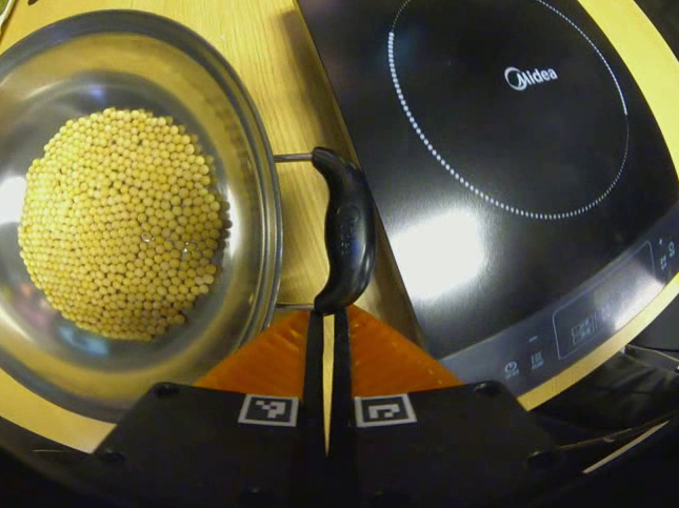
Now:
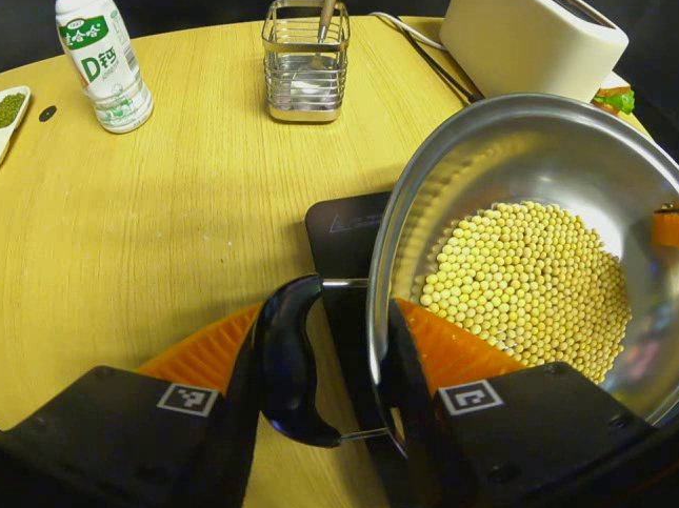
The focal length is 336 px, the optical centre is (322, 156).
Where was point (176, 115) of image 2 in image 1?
out of view
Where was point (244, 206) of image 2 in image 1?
[234, 11]
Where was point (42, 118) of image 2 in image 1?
[31, 2]
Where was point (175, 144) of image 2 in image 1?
out of view
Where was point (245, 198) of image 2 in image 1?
[234, 5]
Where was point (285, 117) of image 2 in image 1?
out of view
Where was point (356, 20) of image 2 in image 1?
out of view
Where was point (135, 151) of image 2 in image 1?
out of view
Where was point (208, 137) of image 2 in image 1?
out of view
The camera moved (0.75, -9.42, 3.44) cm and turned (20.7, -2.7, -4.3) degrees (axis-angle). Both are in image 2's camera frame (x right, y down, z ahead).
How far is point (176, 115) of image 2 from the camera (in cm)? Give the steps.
In image 1: out of view, so can't triangulate
Depth ≈ 34.3 cm
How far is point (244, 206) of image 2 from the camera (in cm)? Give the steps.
In image 1: (234, 11)
Lens distortion: too large to triangulate
Depth ≈ 27.1 cm
